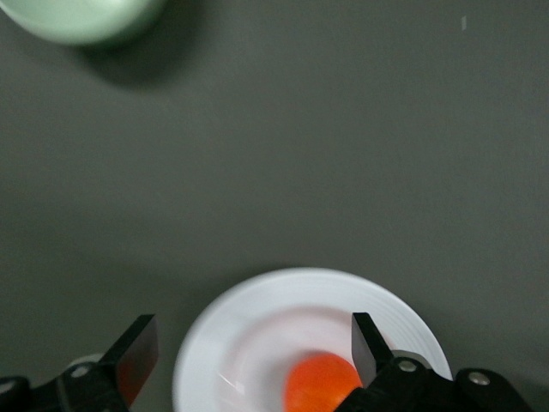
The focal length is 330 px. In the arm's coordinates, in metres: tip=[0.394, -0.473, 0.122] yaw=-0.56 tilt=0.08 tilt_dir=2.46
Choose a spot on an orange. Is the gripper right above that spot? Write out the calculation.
Orange: pixel (321, 381)
Spot straight below the gripper: (273, 278)
Offset right in the image ≈ 0.037 m
Offset up in the image ≈ -0.081 m
Image right, in the arm's axes = (cos(yaw), sin(yaw)) = (cos(-0.56), sin(-0.56)) = (0.847, -0.531)
Image up, in the arm's axes = (-sin(yaw), cos(yaw)) = (0.531, 0.847)
Move = offset right · image right + offset up · image up = 0.037 · (0.847, -0.531) + (-0.081) · (0.531, 0.847) = (-0.012, -0.088) m
Target = tip + move = (0.394, -0.473) + (-0.012, -0.088) = (0.382, -0.561) m
Distance to move = √((-0.012)² + (-0.088)²) = 0.089 m
Lined up (within 0.02 m)? 0.089 ≥ 0.02, so no
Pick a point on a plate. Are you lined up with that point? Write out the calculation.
Plate: pixel (280, 317)
Spot straight below the gripper: (273, 278)
Offset right in the image ≈ 0.005 m
Offset up in the image ≈ -0.035 m
Image right, in the arm's axes = (cos(yaw), sin(yaw)) = (cos(-0.56), sin(-0.56)) = (0.847, -0.531)
Image up, in the arm's axes = (-sin(yaw), cos(yaw)) = (0.531, 0.847)
Move = offset right · image right + offset up · image up = 0.005 · (0.847, -0.531) + (-0.035) · (0.531, 0.847) = (-0.014, -0.032) m
Target = tip + move = (0.394, -0.473) + (-0.014, -0.032) = (0.380, -0.505) m
Distance to move = √((-0.014)² + (-0.032)²) = 0.035 m
Lined up (within 0.02 m)? 0.035 ≥ 0.02, so no
